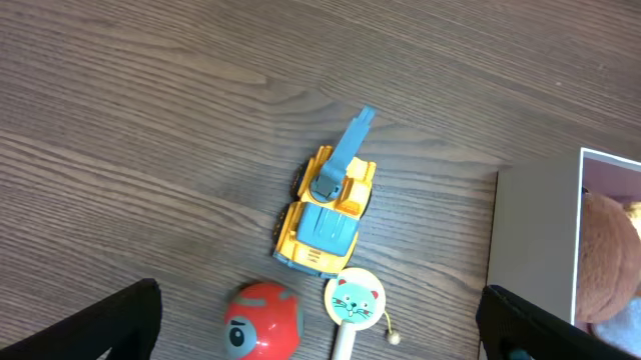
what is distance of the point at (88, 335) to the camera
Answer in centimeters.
6.6

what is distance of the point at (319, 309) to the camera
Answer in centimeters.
28.0

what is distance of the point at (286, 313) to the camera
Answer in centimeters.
22.9

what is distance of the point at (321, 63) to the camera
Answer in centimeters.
32.0

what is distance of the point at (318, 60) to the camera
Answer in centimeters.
32.0

